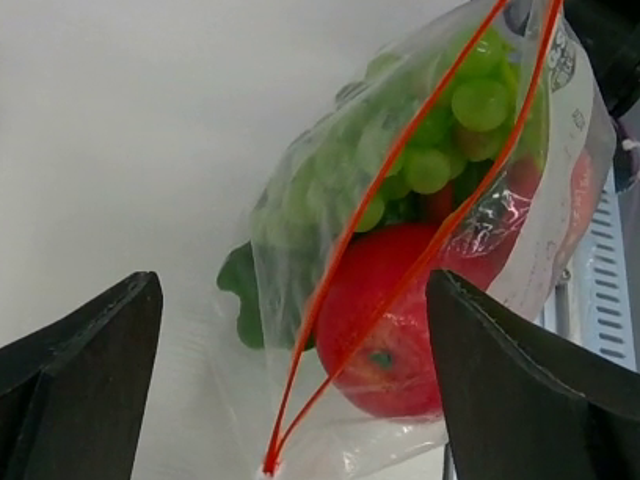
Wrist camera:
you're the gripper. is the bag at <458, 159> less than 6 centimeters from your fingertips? no
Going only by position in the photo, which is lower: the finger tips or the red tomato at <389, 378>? the red tomato at <389, 378>
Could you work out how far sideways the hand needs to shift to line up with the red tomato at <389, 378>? 3.5 centimeters to the right
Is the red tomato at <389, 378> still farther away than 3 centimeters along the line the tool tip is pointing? no
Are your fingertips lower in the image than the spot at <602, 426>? no
